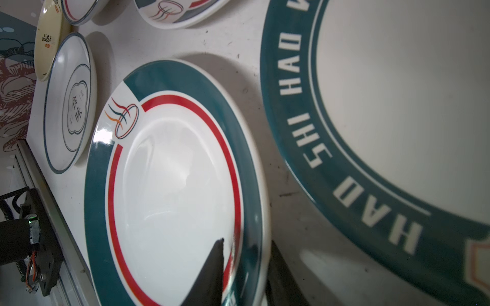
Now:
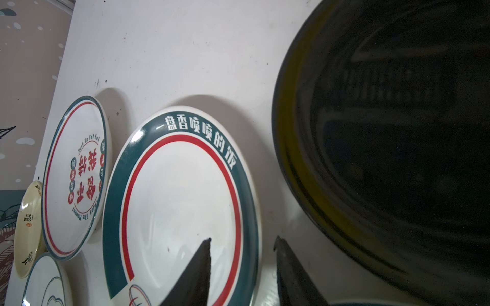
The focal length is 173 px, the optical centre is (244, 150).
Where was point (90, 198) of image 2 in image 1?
out of view
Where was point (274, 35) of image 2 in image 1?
out of view
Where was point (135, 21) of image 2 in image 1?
out of view
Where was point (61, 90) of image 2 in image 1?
out of view
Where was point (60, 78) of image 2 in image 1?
out of view
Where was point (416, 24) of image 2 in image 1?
out of view
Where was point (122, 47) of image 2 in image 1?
out of view
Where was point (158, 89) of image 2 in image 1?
out of view
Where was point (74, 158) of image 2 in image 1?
out of view
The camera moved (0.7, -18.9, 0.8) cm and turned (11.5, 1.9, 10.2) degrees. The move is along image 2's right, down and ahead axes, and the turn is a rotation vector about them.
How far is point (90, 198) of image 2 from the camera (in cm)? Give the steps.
Same point in image 1: out of view, so can't triangulate
Estimated depth ≈ 23.0 cm
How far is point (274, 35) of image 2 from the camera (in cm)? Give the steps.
Same point in image 1: out of view, so can't triangulate
Estimated depth ≈ 13.0 cm
